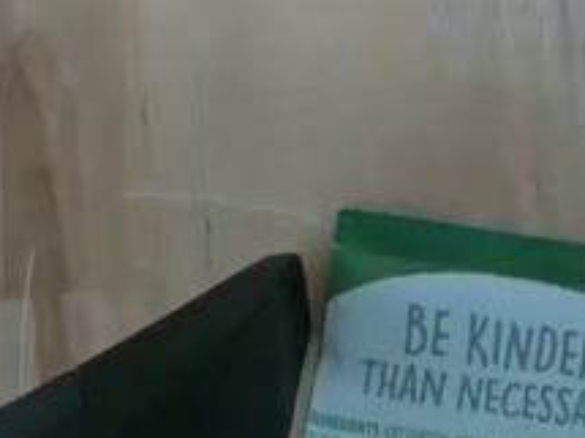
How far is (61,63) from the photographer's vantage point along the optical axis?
4.49 inches

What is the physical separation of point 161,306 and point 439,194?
37 millimetres

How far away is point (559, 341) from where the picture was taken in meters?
0.107

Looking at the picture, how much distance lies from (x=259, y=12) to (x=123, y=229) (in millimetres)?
31

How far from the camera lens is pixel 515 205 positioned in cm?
10.6

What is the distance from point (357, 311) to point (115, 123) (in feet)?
0.123

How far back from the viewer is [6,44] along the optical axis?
0.377ft

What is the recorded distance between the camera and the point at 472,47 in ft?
0.347

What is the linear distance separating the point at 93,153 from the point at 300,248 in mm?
28

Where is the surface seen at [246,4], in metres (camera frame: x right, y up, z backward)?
(-0.005, 0.026, -0.110)

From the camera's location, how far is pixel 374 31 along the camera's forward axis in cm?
10.8

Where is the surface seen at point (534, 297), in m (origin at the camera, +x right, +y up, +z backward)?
(0.030, -0.010, -0.107)

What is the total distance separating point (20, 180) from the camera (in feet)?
0.380

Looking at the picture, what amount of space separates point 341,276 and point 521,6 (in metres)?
0.040

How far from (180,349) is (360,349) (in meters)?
0.033

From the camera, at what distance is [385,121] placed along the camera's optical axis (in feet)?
0.355

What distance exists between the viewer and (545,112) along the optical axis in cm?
10.5

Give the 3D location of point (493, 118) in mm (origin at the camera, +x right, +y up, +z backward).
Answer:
(25, 12, -106)
